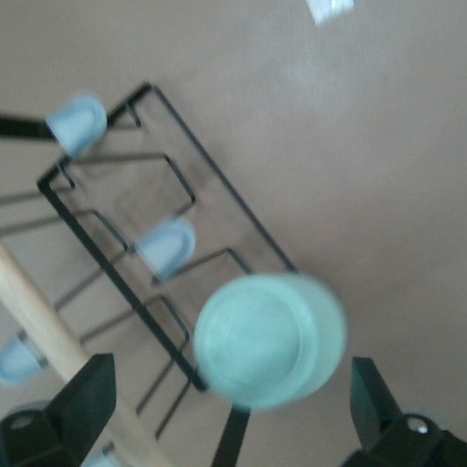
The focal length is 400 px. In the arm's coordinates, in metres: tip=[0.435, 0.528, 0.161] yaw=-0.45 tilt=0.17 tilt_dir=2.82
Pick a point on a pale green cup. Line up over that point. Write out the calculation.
Pale green cup: at (269, 336)
Spot straight below the gripper: (260, 315)
Offset right in the picture ≈ 0.006 m
Offset up in the picture ≈ -0.010 m
Picture right, in the arm's axes = (cos(yaw), sin(yaw)) = (cos(-0.45), sin(-0.45)) = (0.900, -0.435)
Picture up, in the arm's axes = (-sin(yaw), cos(yaw)) = (0.435, 0.900)
Move = offset right × picture right + offset up × picture up = 0.006 × (0.900, -0.435) + (-0.010) × (0.435, 0.900) = (0.001, -0.012) m
New position = tip + move = (0.435, 0.528) + (0.001, -0.012) = (0.436, 0.516) m
Distance to move = √(0.001² + (-0.012)²) = 0.012 m
Lined up already (within 0.02 m)? 0.012 < 0.02, so yes
